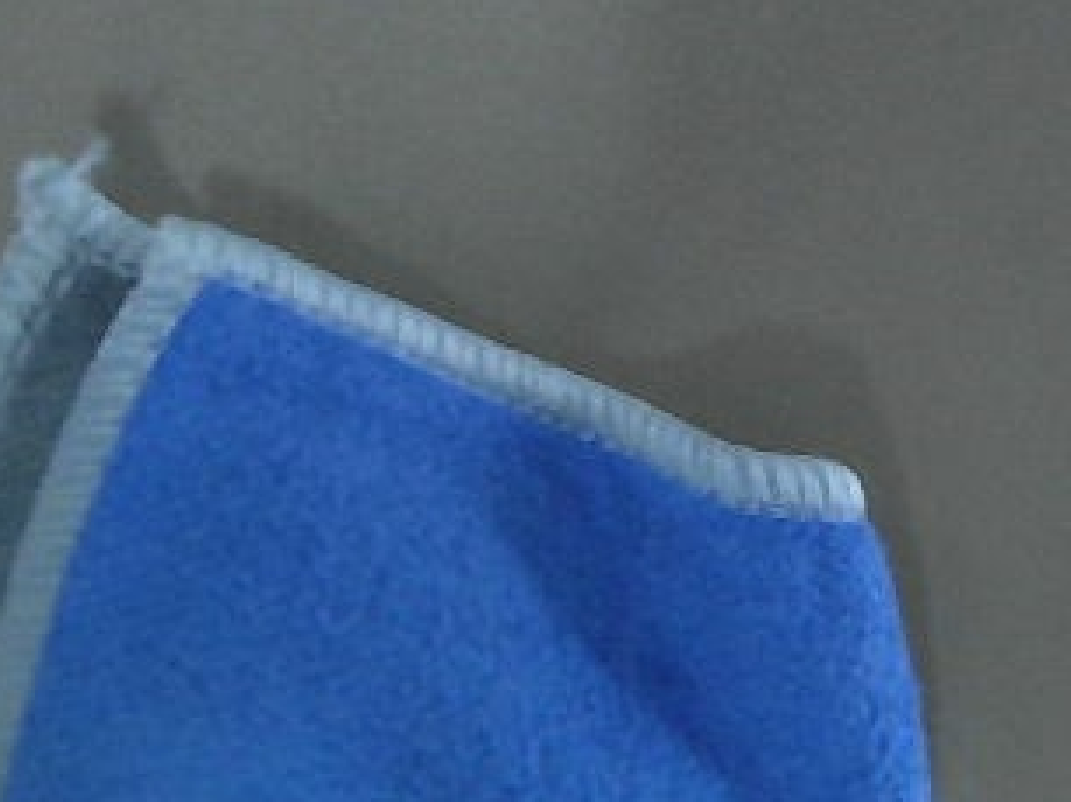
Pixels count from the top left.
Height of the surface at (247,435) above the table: 0.015 m
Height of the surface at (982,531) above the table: 0.000 m
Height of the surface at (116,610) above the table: 0.016 m
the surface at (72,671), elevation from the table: 0.016 m
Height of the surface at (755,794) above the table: 0.015 m
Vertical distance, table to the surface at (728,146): 0.000 m
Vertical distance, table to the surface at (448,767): 0.019 m
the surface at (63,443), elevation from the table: 0.017 m
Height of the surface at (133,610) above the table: 0.016 m
